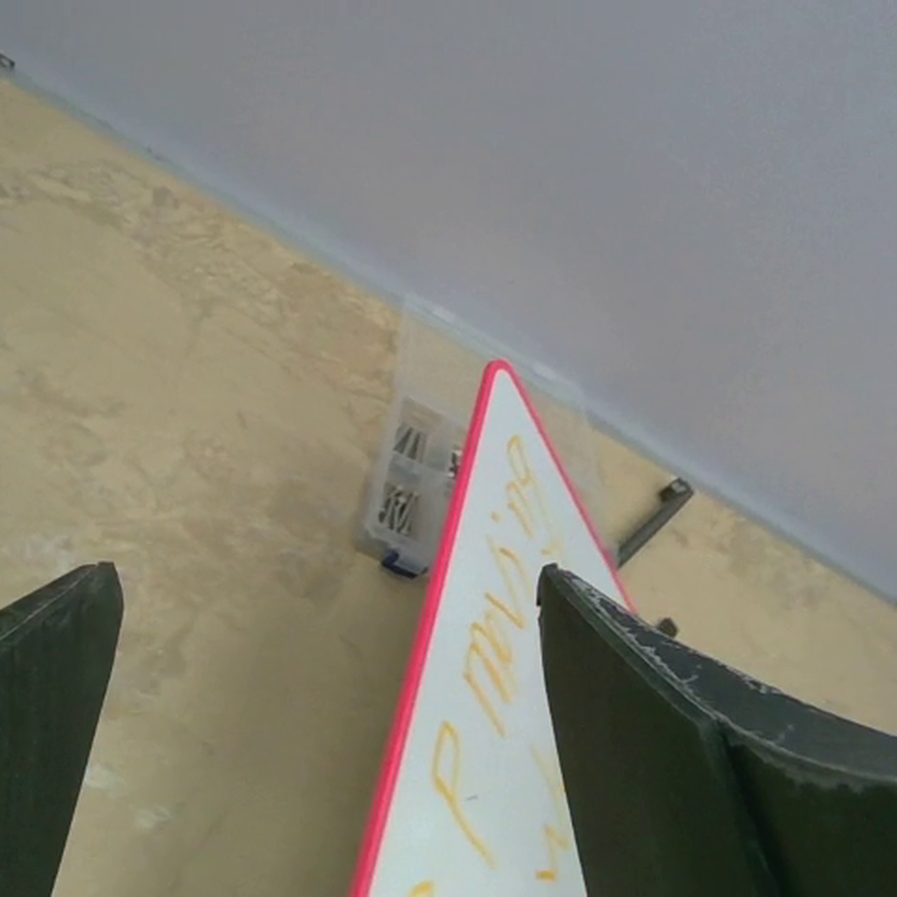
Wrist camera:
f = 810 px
To be in line with the board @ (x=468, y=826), the fingertips should slide 2 inches right.
The depth of the board is 14 inches.
